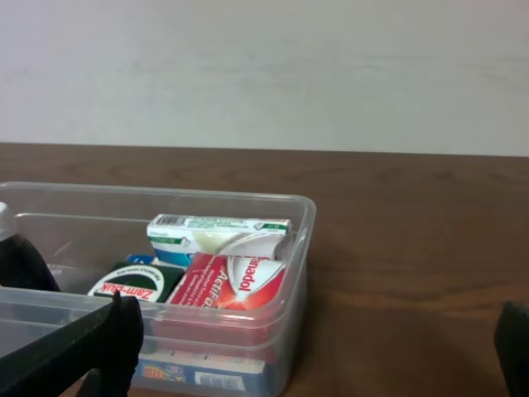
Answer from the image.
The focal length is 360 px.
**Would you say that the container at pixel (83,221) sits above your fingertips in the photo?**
yes

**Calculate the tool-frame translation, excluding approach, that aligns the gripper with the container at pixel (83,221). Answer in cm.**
22.6 to the left, 9.0 down

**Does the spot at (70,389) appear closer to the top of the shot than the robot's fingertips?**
no

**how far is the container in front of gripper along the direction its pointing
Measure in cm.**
22.4

